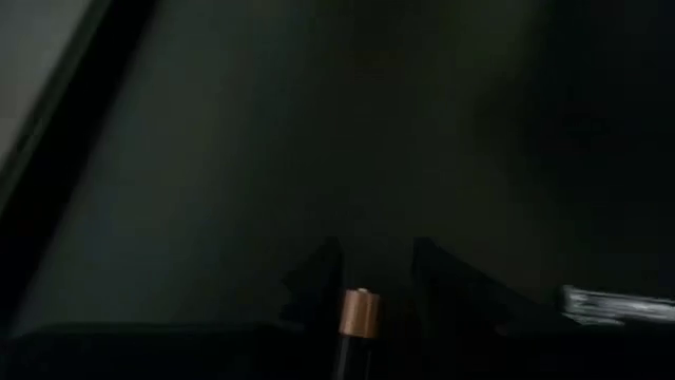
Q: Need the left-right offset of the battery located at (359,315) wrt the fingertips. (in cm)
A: About 0.3 cm to the left, I think.
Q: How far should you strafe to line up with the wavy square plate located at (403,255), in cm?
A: I can't see the wavy square plate here.
